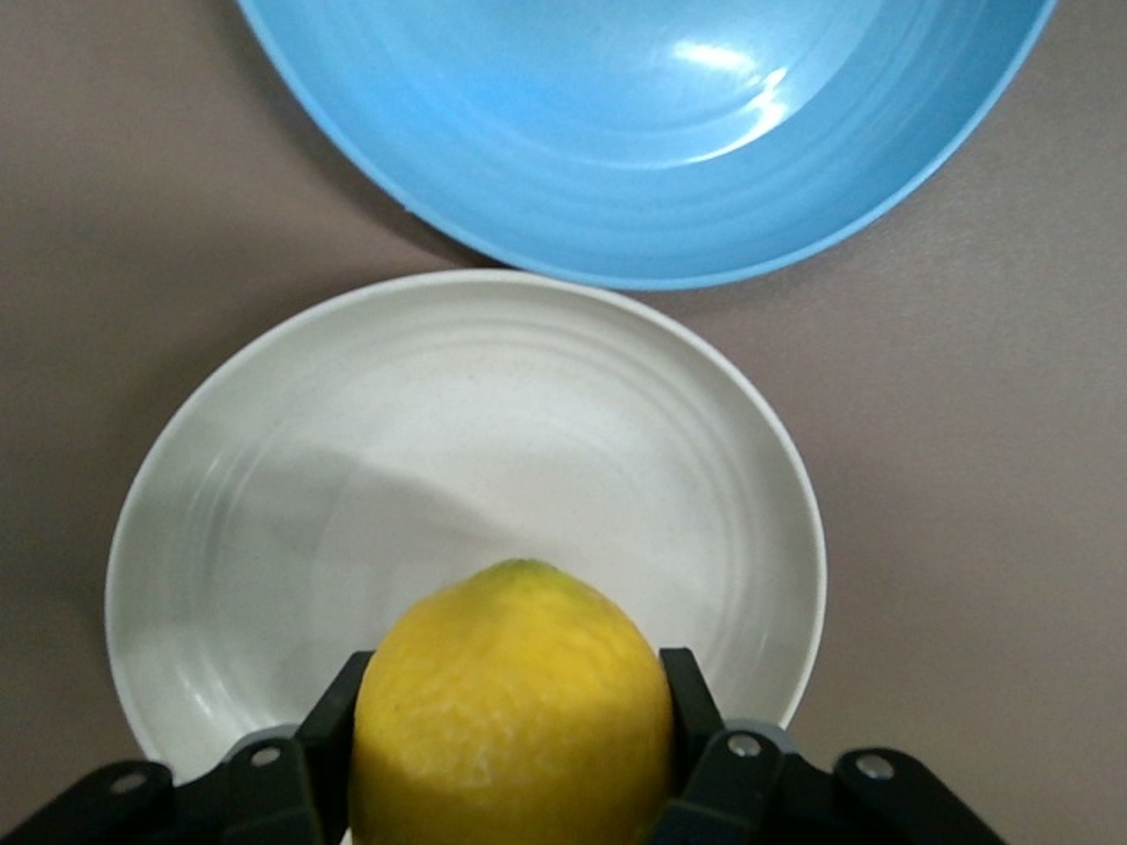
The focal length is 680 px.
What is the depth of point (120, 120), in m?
0.173
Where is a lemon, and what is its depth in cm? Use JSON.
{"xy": [515, 712], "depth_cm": 11.3}
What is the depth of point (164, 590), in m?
0.194
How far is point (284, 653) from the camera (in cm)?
21.6
